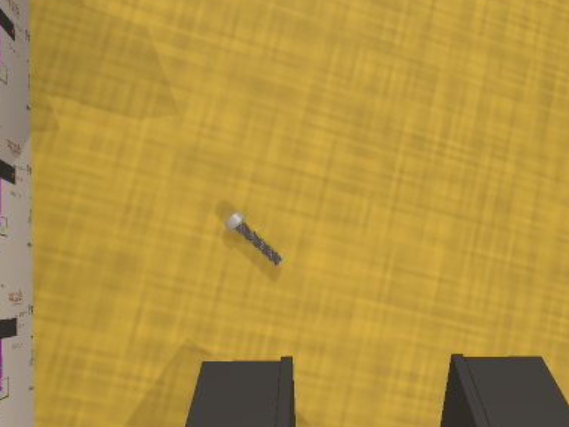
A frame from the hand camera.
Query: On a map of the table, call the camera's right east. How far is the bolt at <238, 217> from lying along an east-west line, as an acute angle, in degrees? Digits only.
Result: 42
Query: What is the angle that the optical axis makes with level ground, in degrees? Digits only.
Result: 79
